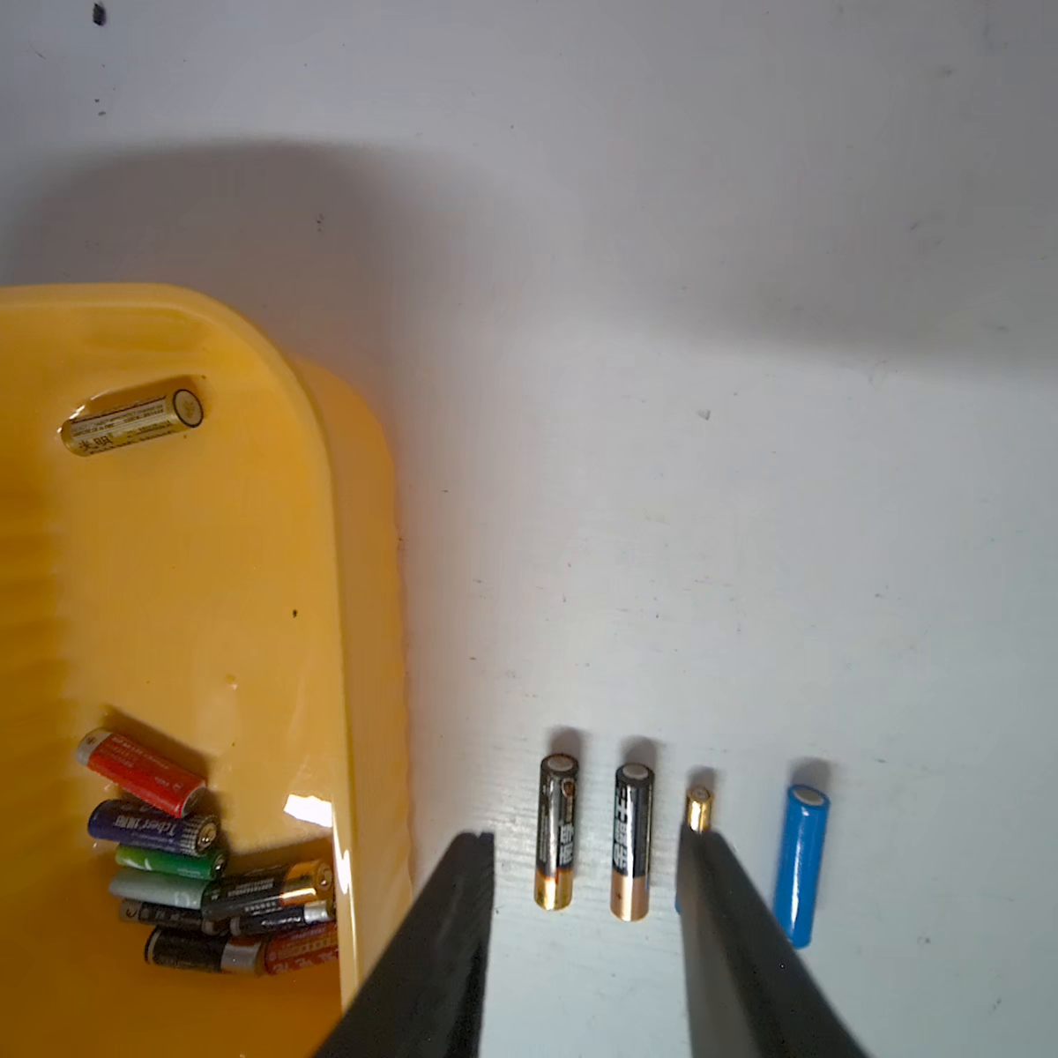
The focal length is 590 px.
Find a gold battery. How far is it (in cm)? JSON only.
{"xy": [99, 431], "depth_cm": 21.1}
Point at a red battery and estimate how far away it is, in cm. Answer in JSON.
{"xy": [111, 755], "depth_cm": 22.5}
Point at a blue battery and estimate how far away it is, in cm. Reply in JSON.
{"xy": [804, 802], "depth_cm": 19.6}
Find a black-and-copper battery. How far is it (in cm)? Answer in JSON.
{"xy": [557, 777], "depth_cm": 20.4}
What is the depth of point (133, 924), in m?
0.239
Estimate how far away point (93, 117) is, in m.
0.214
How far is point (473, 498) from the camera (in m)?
0.210
